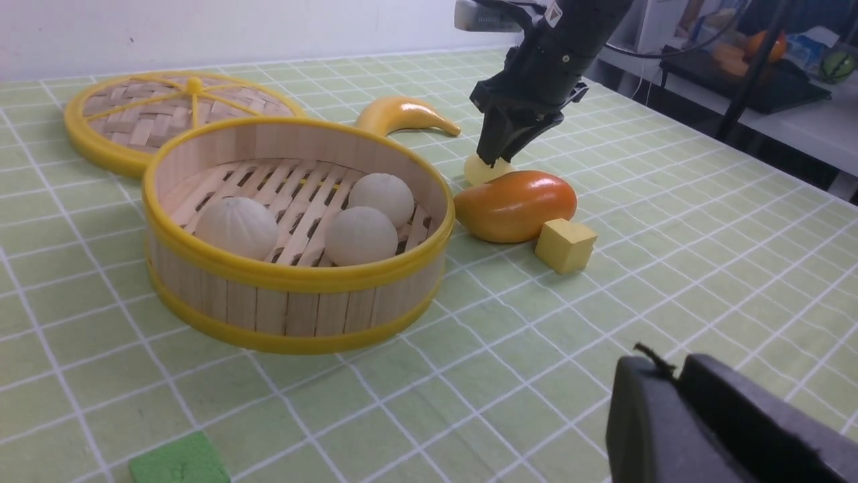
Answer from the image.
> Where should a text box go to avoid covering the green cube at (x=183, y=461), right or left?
right
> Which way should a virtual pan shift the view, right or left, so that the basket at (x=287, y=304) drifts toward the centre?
left
